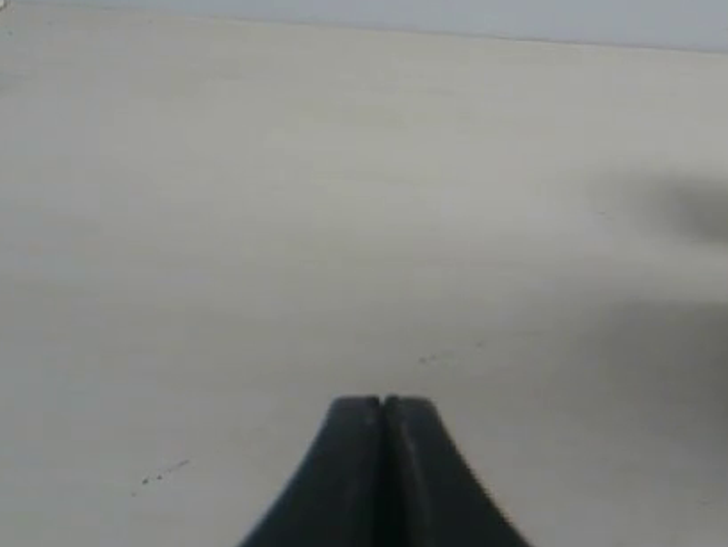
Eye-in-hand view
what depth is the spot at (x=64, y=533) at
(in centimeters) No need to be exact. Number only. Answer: 31
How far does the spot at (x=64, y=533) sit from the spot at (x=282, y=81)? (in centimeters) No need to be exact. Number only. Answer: 36
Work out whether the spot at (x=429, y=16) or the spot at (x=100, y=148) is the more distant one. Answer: spot at (x=429, y=16)
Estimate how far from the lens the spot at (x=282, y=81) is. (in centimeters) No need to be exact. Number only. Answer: 59
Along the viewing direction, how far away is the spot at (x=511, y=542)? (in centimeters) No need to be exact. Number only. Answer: 8
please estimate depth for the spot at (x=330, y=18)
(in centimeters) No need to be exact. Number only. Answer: 66
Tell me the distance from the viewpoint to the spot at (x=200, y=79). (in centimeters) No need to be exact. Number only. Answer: 59
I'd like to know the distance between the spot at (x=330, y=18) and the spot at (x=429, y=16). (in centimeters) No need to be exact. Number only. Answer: 8
